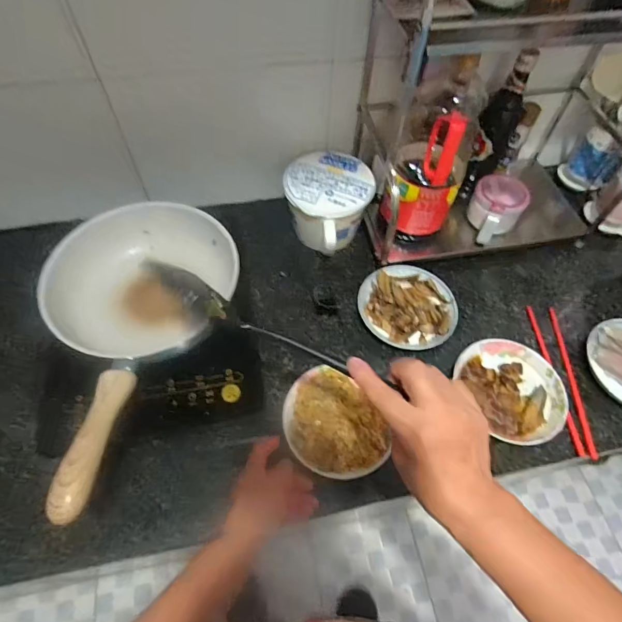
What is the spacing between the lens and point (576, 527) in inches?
48.53

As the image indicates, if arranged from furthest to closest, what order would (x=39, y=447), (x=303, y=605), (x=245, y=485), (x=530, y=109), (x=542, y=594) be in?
(x=303, y=605) → (x=530, y=109) → (x=39, y=447) → (x=245, y=485) → (x=542, y=594)

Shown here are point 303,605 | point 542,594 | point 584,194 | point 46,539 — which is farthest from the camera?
point 303,605

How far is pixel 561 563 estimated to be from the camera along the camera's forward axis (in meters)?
0.29

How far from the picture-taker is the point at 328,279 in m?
0.68

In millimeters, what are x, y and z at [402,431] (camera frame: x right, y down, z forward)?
(71, 94, 315)

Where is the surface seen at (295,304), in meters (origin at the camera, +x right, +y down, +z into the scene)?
(-0.026, -0.011, 0.676)

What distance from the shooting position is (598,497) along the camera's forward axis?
4.242 ft

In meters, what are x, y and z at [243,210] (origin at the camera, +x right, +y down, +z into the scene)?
(-0.127, -0.190, 0.762)

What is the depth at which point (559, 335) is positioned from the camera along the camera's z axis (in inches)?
25.47

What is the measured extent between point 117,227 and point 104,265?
0.208 feet

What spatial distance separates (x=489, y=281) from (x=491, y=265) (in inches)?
1.30

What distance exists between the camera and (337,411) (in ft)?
1.72

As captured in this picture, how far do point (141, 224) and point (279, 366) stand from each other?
1.015 ft

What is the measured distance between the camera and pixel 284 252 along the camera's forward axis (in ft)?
2.34

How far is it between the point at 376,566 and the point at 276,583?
0.30m

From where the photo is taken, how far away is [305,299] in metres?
0.68

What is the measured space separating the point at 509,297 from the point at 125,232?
635 mm

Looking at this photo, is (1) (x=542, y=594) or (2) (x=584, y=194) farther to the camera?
(2) (x=584, y=194)

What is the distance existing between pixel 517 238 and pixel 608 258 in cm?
24.3

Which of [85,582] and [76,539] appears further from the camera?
[85,582]

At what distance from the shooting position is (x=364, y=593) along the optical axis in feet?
3.80

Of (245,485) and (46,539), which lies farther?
(46,539)
